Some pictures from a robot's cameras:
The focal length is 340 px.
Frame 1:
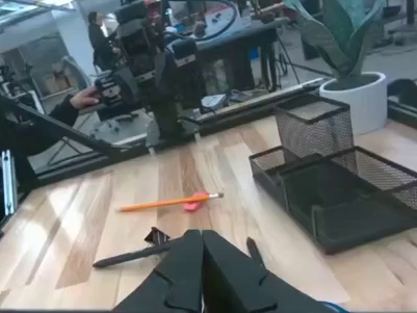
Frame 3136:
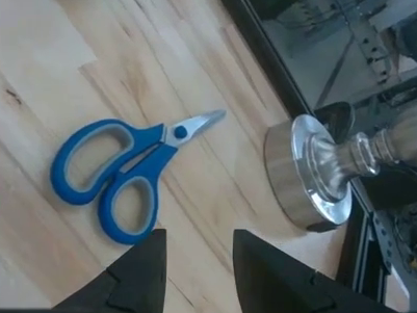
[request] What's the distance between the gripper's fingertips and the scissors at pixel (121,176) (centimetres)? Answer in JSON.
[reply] {"value_cm": 10.7}
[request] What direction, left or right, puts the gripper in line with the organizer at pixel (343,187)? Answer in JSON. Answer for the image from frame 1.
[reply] {"value": "right"}
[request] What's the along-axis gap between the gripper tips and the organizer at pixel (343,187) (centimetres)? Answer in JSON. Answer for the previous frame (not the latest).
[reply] {"value_cm": 29.0}
